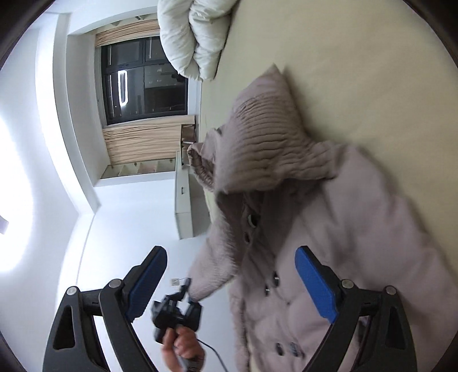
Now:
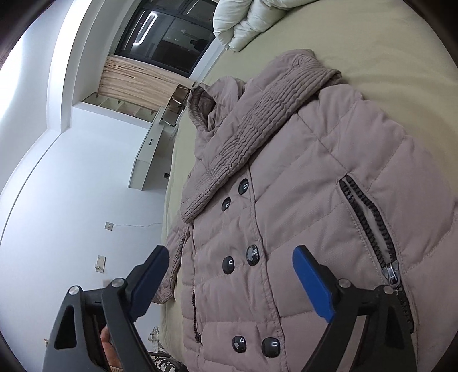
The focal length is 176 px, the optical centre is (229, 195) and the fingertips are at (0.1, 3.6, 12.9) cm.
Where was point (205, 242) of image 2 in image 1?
[258, 320]
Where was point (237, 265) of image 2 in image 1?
[286, 352]
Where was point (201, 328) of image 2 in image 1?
out of view
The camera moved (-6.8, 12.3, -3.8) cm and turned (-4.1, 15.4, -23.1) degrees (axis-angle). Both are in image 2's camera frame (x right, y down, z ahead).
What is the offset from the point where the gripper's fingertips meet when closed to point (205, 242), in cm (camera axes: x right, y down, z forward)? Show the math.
Match in image 1: (258, 320)
Lens distortion: too large to triangulate
Depth by eye ≈ 31.8 cm
Right of the camera ≈ -4.6 cm
Down from the camera ≈ 8.6 cm
From the fingertips = (right, down, depth) - fingertips = (-4.6, 8.6, 31.8) - (0.1, 3.6, 12.9) = (-4.7, 5.0, 18.9) cm
Between the fingers? no
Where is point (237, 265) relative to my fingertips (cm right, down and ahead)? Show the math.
Match in image 1: (286, 352)
Lens distortion: too large to triangulate
Depth by eye ≈ 22.1 cm
Right of the camera ≈ 1.0 cm
Down from the camera ≈ 9.3 cm
From the fingertips = (right, down, depth) - fingertips = (1.0, 9.3, 22.1) - (0.1, 3.6, 12.9) = (0.9, 5.7, 9.2) cm
Between the fingers? no
